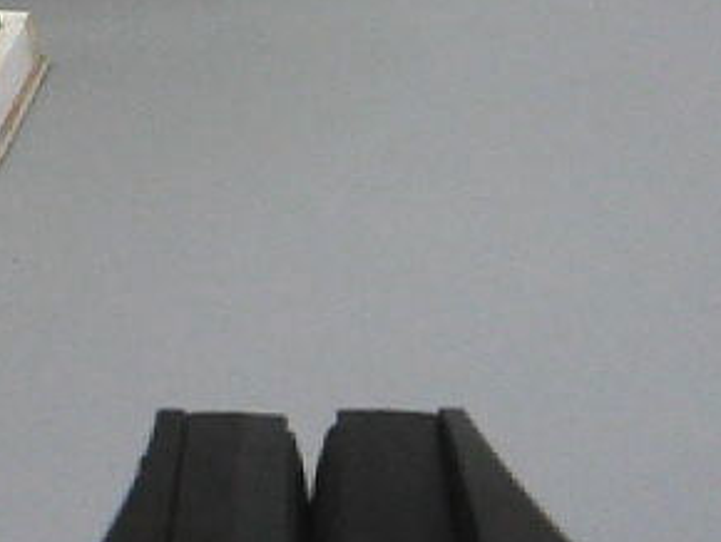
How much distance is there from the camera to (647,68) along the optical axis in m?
1.84

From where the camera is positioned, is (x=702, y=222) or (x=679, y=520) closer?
(x=679, y=520)

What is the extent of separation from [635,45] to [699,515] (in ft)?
2.87

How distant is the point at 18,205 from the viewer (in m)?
1.59

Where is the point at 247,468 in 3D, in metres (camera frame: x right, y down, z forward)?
(-0.011, 0.020, 0.125)

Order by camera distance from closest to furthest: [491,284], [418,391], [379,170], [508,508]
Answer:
[508,508], [418,391], [491,284], [379,170]

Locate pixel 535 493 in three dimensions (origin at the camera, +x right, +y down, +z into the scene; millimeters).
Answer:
(167, 212, 1208)

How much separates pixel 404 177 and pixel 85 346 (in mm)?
488

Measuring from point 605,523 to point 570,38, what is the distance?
905 mm

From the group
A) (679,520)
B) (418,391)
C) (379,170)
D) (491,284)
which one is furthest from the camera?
(379,170)

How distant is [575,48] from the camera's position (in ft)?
6.16

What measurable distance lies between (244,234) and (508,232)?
1.088 ft

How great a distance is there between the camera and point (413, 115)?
1.75 meters

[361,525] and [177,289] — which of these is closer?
[361,525]

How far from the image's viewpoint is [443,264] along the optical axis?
1508 millimetres

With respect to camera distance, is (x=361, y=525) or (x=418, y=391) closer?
(x=361, y=525)

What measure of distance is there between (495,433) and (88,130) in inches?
30.56

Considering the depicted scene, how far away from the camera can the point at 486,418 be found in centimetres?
130.1

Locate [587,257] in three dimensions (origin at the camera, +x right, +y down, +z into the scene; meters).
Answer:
(0.277, -0.017, 1.516)

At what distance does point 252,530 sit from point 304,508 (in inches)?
0.44

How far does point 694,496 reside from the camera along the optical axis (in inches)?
49.38

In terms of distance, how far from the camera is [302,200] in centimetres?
160.2

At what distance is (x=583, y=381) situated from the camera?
1.36 m
